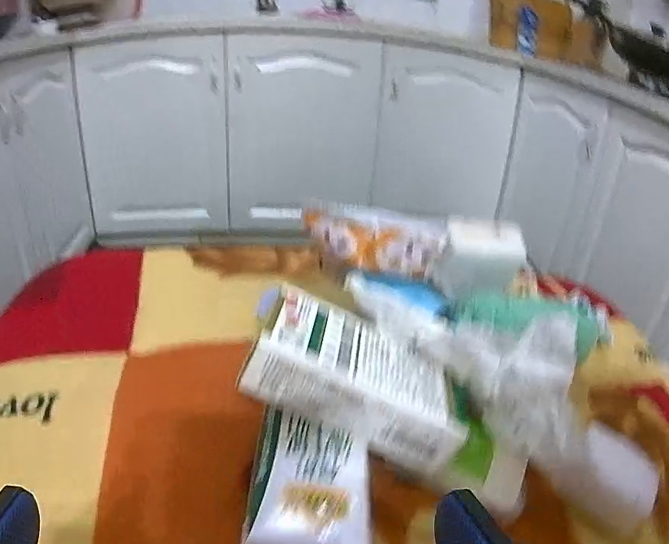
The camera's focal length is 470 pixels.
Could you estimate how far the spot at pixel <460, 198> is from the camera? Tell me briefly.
Approximately 1.58 m.
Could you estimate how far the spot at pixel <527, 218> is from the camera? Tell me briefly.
Approximately 1.43 m.
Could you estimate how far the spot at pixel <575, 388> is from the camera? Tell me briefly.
Approximately 0.31 m.
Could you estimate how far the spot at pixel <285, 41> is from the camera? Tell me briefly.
Approximately 1.26 m.
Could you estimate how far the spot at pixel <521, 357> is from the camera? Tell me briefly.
Approximately 0.19 m.
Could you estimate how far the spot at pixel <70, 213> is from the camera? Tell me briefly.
Approximately 1.23 m.
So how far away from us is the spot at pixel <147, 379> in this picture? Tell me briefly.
That's 0.27 m.
